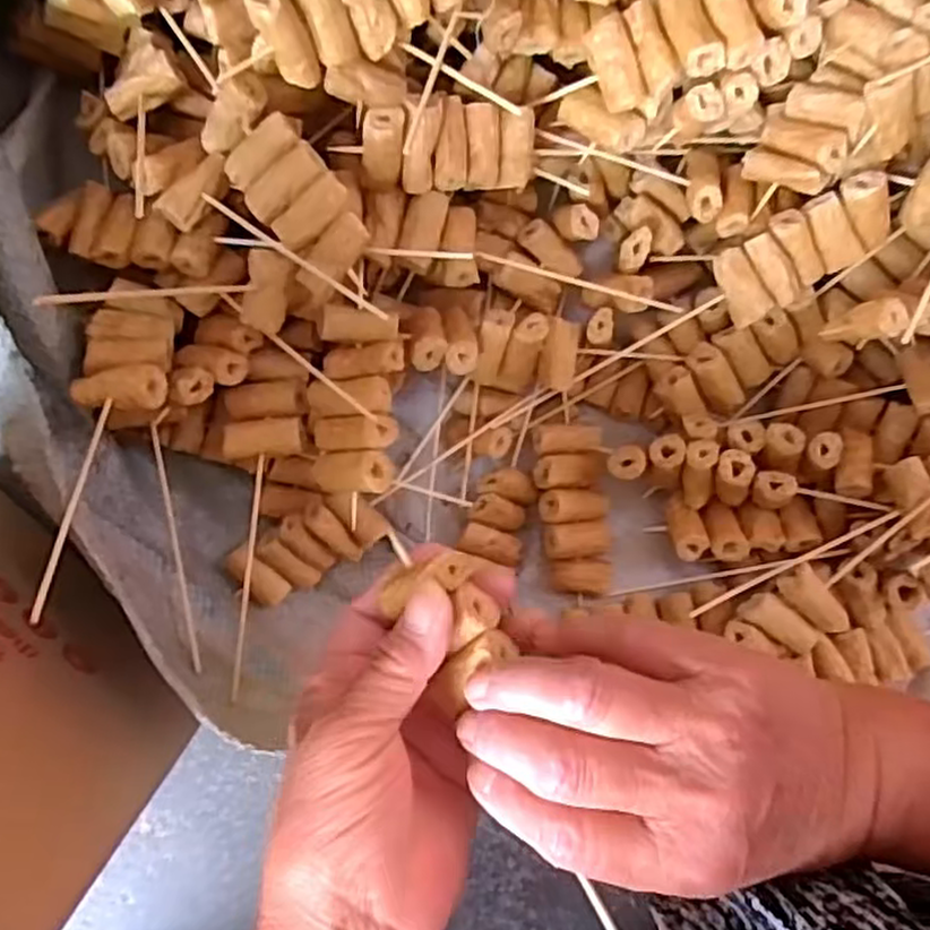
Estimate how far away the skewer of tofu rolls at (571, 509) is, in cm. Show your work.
Opposite edges: (568, 420), (583, 598)
Physical span ≈ 10.2 cm
Apparent span = √((583 - 568)² + (598 - 420)²) = 179 px
Focal length ≈ 800 px
Distance = focal length · physical span / apparent span = 800 · 10.2 / 179 = 45.6 cm
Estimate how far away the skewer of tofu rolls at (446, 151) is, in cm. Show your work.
Opposite edges: (329, 150), (534, 138)
Physical span ≈ 9.7 cm
Apparent span = √((534 - 329)² + (150 - 138)²) = 205 px
Distance = focal length · physical span / apparent span = 800 · 9.7 / 205 = 37.9 cm
